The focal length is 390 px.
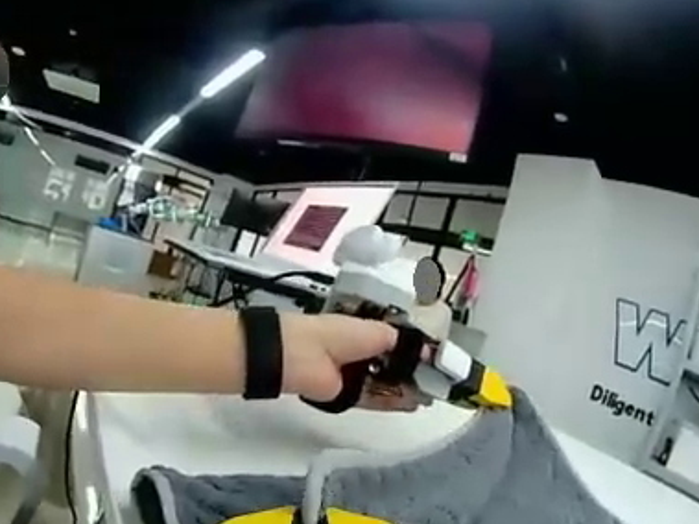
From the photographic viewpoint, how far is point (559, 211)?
8.782 feet

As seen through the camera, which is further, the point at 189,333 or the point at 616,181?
the point at 616,181

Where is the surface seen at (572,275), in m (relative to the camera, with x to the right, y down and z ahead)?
(1.630, 0.032, 2.512)

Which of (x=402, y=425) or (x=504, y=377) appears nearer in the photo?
(x=402, y=425)

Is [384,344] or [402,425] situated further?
[402,425]

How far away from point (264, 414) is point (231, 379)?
10.0 cm

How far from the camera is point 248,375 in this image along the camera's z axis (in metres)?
0.237

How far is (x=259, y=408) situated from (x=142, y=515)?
0.202 metres

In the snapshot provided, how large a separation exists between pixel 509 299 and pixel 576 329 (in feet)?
1.825

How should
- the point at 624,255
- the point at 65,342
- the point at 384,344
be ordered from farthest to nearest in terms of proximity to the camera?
the point at 624,255 → the point at 384,344 → the point at 65,342

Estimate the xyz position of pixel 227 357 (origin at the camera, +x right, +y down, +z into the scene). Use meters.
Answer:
(-0.077, 0.059, 0.232)

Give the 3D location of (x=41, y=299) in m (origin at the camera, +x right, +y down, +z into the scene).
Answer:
(-0.180, 0.015, 0.177)

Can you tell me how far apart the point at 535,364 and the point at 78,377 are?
2.823m

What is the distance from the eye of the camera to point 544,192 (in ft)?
9.091

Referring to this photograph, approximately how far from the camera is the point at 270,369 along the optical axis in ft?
0.788

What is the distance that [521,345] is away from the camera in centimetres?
258.2

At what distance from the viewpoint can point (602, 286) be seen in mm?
2369

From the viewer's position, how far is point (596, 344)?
2.286 metres

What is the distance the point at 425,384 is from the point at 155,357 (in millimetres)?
213

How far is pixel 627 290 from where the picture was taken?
2.242 m

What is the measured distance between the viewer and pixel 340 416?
15.23 inches

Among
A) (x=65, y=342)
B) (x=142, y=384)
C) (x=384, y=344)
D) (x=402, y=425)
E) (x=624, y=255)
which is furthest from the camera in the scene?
(x=624, y=255)

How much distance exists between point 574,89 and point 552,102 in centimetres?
24.5
